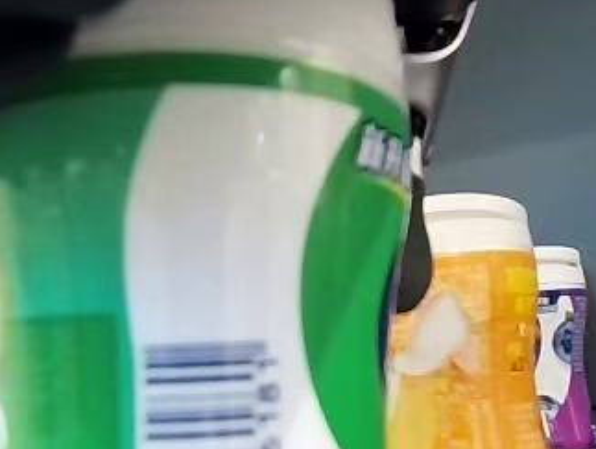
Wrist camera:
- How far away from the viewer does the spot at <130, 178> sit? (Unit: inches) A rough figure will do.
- Maybe 2 inches.
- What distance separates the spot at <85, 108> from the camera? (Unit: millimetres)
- The depth is 53 millimetres.
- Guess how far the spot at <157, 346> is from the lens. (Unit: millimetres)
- Maybe 50 millimetres.
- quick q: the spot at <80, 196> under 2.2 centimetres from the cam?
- Nope.
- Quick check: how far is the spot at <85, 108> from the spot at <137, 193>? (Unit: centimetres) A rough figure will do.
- They're about 1 centimetre apart.
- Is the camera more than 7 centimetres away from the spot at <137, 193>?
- Nope.
